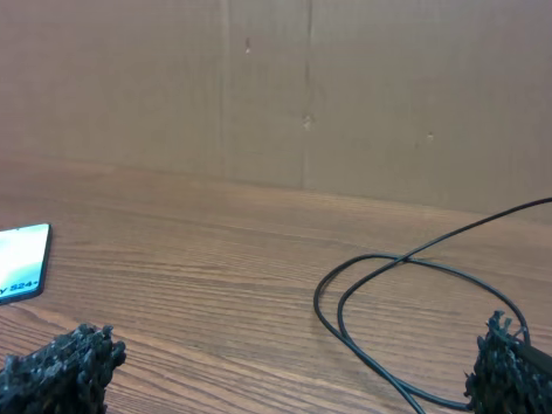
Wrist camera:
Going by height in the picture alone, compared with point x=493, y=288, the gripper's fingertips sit lower.
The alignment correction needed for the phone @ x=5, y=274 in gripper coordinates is 31.9 cm to the left and 16.3 cm down.
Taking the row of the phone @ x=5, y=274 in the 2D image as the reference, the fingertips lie below it.
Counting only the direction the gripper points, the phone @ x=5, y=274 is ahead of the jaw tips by 26.8 cm.
